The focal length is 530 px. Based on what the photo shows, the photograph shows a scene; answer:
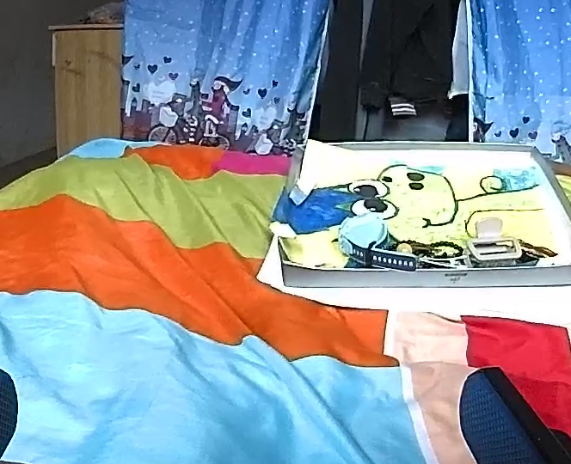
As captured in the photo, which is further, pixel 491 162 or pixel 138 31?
pixel 138 31

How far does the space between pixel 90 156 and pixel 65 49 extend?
3.724ft

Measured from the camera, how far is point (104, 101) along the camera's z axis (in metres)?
1.715

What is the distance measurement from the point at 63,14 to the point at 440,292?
2.783 metres

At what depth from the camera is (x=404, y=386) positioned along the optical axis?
16.00 inches

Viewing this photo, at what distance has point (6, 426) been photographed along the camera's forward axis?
0.095 m

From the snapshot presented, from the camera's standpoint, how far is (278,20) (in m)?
1.345

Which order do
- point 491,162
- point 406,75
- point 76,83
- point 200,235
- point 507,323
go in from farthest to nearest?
point 76,83 > point 406,75 > point 491,162 > point 200,235 > point 507,323

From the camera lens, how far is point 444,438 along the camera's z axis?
0.349m

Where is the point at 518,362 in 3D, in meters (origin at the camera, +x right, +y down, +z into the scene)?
(0.227, 0.126, 0.467)

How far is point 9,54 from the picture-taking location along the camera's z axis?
2.280 m

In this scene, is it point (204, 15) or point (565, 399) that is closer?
point (565, 399)

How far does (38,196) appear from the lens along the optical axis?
25.83 inches

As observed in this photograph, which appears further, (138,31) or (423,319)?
(138,31)

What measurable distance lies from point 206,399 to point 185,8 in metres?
1.331

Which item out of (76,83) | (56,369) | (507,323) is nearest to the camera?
(56,369)

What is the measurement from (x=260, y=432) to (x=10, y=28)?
2.601m

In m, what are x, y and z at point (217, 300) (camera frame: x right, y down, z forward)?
(-0.064, 0.066, 0.501)

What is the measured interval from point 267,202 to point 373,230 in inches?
7.78

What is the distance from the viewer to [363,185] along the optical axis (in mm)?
709

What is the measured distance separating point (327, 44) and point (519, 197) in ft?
2.852

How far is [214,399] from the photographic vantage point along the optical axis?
358 millimetres

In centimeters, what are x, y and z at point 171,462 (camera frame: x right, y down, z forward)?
(-6.6, 13.9, 29.0)
